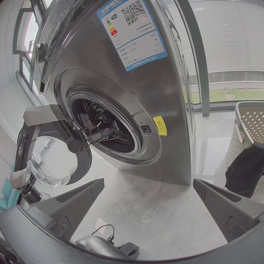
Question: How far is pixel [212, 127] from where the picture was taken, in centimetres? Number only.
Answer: 60.3

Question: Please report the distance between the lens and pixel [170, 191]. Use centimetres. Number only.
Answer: 46.9

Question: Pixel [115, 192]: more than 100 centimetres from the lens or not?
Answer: No

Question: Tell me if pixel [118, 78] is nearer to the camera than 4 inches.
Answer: No

